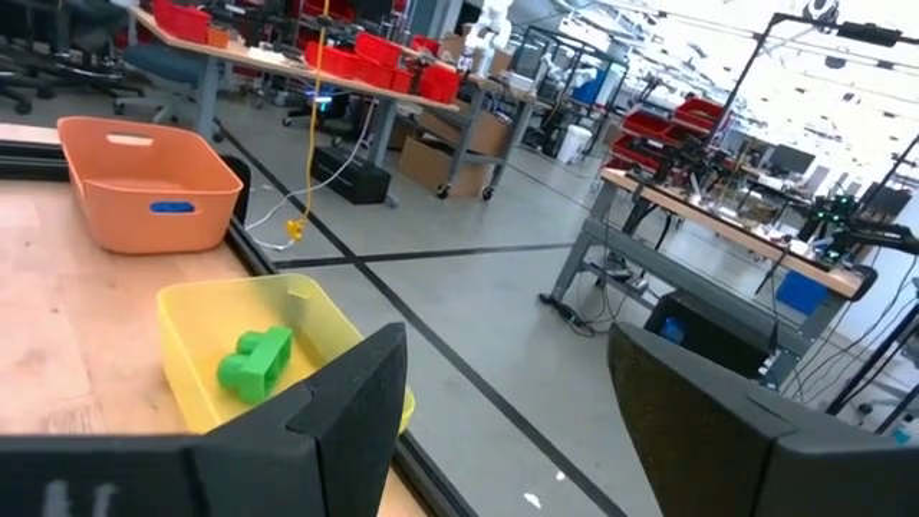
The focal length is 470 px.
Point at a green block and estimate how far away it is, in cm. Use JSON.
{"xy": [250, 368], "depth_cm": 34.7}
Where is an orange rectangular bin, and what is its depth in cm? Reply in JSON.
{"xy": [138, 158], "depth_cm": 57.6}
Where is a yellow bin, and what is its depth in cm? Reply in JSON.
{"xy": [211, 310], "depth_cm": 37.4}
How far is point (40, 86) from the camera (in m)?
2.864
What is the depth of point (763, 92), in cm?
374.0
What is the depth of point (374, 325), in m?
1.945
